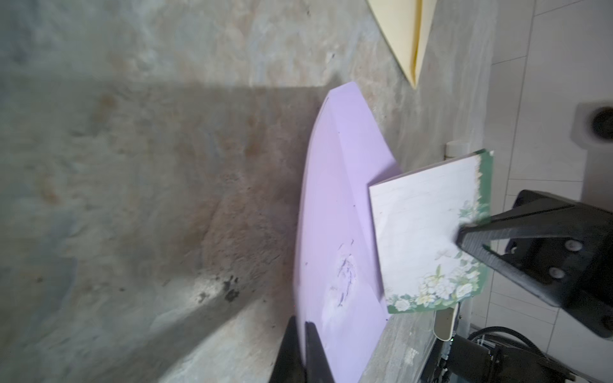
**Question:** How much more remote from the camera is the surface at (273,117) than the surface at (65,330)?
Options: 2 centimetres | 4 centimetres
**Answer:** 4 centimetres

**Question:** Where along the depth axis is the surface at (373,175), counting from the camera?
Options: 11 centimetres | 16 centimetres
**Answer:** 16 centimetres

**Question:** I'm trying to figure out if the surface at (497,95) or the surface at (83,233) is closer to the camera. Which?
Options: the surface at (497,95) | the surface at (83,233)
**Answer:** the surface at (83,233)

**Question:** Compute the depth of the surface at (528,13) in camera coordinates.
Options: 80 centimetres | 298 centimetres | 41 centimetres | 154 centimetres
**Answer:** 41 centimetres

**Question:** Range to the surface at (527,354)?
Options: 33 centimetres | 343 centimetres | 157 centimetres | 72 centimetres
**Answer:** 33 centimetres

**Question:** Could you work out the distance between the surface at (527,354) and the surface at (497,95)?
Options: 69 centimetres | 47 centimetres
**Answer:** 47 centimetres

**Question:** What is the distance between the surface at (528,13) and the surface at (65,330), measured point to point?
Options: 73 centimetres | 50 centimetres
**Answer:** 73 centimetres

